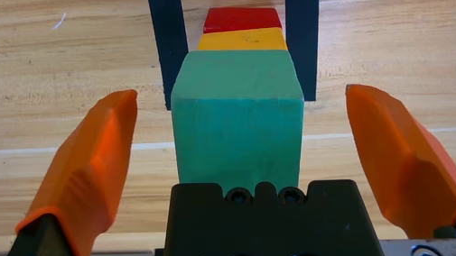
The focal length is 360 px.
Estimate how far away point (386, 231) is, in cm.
28.8
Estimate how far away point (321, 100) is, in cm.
23.9
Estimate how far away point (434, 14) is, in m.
0.21
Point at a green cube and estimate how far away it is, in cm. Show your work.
Position in the image: (238, 119)
Edges: (172, 122), (302, 122)
Size in the image = 302 - 172 = 130 px
Physical size ~ 4.0 cm
Distance = focal length * physical size / size in the image = 360 * 4.0 / 130 = 11.1 cm
